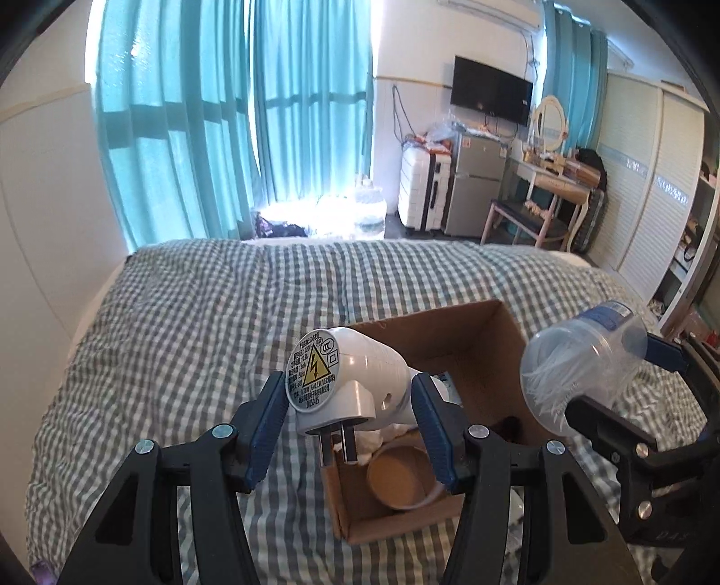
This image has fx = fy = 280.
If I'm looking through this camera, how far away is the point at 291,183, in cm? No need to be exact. It's about 214 centimeters away.
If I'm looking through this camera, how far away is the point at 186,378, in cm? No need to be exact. It's about 31 centimeters away.
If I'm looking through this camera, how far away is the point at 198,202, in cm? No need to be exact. It's about 113 centimeters away.
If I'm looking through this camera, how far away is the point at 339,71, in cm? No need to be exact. It's about 153 centimeters away.
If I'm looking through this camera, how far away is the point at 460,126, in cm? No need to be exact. It's about 156 centimeters away.
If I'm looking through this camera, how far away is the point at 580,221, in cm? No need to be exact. It's about 174 centimeters away.
